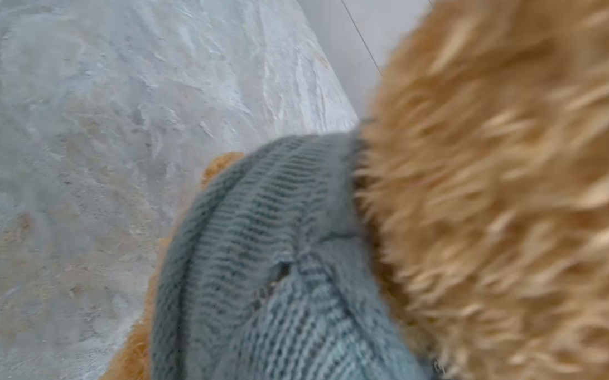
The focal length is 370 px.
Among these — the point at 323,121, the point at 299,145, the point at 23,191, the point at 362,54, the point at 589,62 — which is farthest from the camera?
the point at 362,54

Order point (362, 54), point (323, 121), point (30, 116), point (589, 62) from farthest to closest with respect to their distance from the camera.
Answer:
point (362, 54) > point (323, 121) > point (30, 116) > point (589, 62)

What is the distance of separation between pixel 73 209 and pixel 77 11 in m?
0.21

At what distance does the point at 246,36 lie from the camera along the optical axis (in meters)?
0.57

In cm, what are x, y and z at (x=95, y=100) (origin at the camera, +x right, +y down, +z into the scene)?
(-20.7, -8.0, 36.4)

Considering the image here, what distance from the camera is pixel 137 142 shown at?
375mm

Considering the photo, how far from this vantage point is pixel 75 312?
276 mm

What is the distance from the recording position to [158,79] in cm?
42.7

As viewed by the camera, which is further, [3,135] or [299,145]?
[3,135]

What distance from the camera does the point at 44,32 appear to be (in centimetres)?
35.8

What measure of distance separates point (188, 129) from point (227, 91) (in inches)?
3.71

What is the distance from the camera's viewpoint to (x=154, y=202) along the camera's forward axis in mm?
360

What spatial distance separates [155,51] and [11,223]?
0.809 feet

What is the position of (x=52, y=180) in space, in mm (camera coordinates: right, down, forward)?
(-214, -7, 306)

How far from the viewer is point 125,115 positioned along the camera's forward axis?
37.9cm

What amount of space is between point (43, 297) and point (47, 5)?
0.27 m

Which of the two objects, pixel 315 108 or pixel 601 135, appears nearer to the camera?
pixel 601 135

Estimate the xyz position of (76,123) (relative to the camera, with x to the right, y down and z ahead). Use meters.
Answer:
(-0.212, -0.056, 0.341)

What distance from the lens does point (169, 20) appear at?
47.6 cm

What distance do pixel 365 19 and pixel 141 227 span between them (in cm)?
56.3

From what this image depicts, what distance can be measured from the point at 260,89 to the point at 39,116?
286mm

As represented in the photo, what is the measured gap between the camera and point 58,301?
0.27 meters
